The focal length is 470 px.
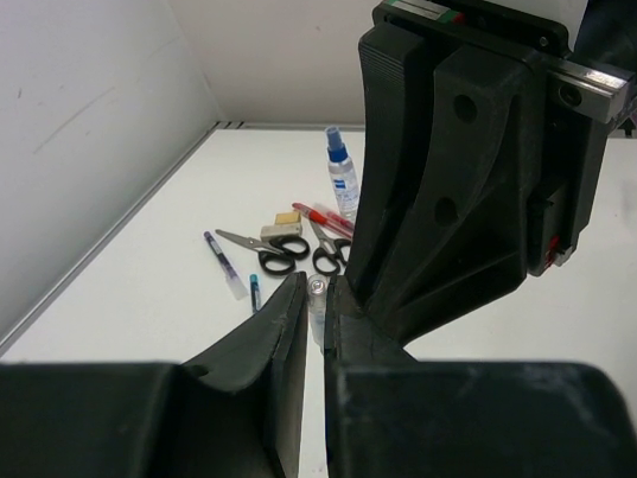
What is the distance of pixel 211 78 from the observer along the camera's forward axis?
914mm

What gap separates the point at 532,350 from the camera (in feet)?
1.371

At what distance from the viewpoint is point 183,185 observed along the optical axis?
759 millimetres

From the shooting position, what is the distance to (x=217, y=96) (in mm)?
942

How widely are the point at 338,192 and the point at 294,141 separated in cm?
23.9

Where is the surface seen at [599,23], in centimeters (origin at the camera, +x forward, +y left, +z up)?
(13.4, -8.5, 6.5)

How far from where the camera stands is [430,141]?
0.142 metres

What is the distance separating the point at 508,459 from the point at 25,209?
74.9 centimetres

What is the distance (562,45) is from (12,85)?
27.82 inches

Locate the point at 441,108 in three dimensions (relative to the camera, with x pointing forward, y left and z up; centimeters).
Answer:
(12.0, -3.3, 3.4)

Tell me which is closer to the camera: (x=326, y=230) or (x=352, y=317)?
(x=352, y=317)

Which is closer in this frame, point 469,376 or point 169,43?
point 469,376

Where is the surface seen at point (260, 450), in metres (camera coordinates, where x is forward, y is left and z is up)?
(0.063, 0.008, -0.029)

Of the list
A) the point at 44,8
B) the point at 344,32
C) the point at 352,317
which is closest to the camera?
the point at 352,317

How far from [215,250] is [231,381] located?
1.837 feet

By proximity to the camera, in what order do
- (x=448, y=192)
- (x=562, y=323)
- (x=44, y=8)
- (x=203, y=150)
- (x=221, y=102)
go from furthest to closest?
(x=221, y=102), (x=203, y=150), (x=44, y=8), (x=562, y=323), (x=448, y=192)

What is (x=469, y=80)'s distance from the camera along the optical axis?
0.110 meters

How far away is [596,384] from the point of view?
3.3 centimetres

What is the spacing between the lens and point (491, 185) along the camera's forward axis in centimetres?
13.2

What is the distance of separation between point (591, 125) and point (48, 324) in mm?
641

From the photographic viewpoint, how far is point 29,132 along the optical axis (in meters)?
0.644

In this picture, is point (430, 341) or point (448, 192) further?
point (430, 341)

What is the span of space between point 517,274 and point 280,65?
761mm
